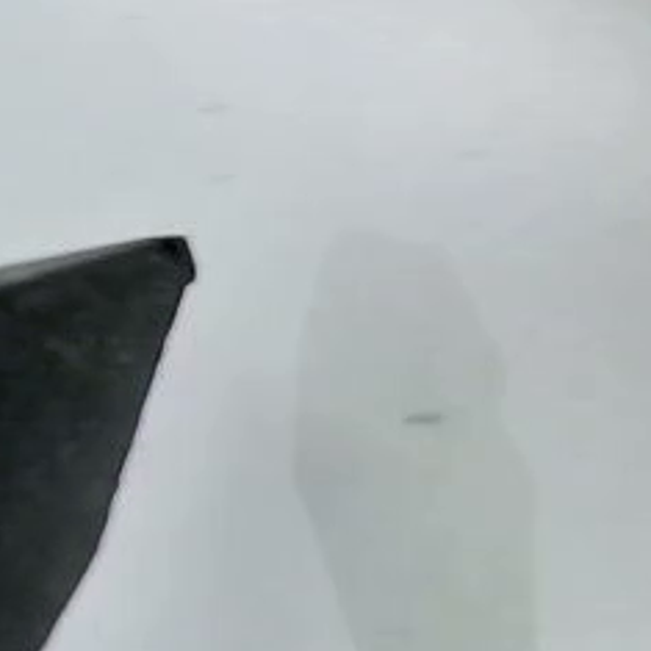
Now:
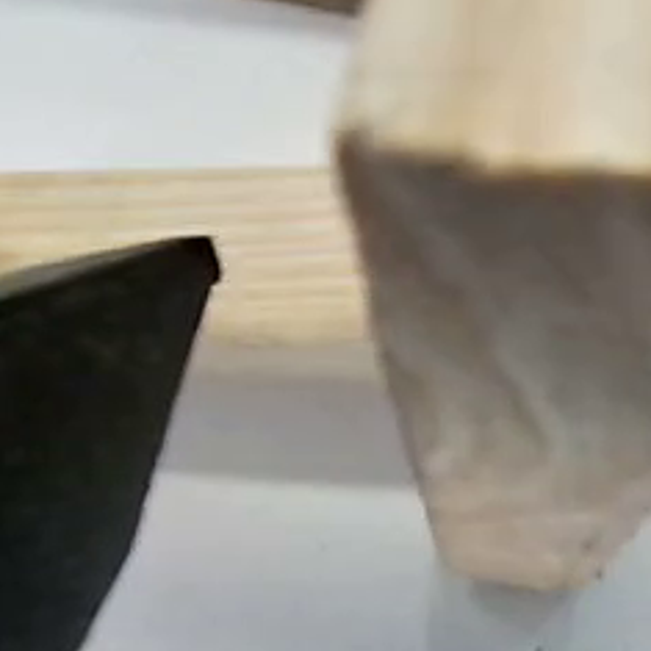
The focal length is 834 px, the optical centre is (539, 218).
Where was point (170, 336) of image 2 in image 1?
on the gripper
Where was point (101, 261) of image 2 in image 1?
on the gripper
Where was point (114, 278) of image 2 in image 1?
on the gripper
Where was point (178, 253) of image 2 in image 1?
on the gripper
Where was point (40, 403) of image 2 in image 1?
on the gripper
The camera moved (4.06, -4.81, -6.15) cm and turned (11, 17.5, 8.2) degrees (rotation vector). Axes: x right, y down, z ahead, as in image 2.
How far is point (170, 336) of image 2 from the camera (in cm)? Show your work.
In image 1: it moves with the camera, so can't triangulate
Estimated depth ≈ 9.0 cm
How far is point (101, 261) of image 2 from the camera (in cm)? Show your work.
In image 1: it moves with the camera, so can't triangulate
Estimated depth ≈ 8.0 cm
